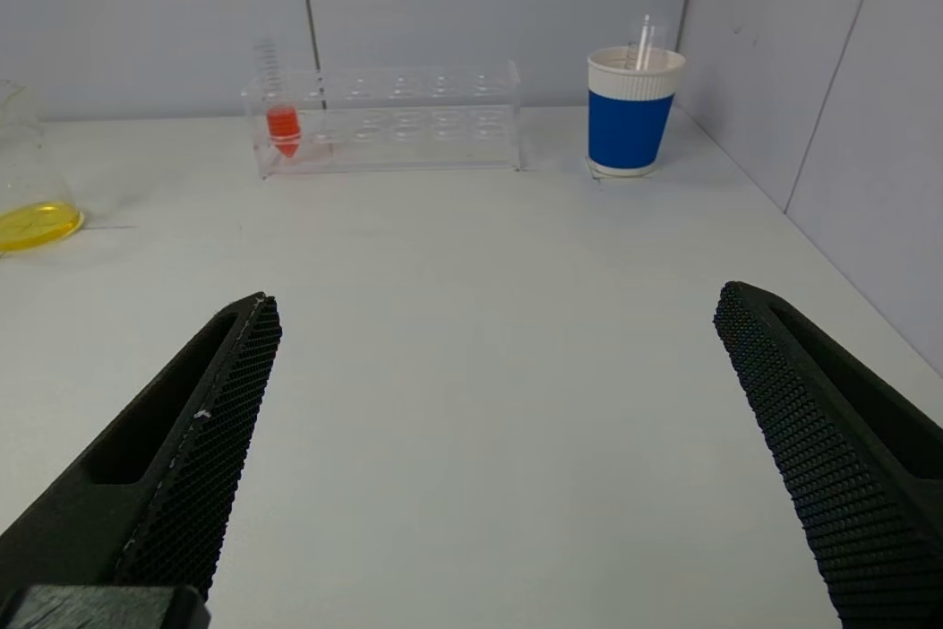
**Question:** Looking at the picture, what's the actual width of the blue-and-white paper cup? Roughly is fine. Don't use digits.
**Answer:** Six centimetres

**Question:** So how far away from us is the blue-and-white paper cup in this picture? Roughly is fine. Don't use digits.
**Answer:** Forty-five centimetres

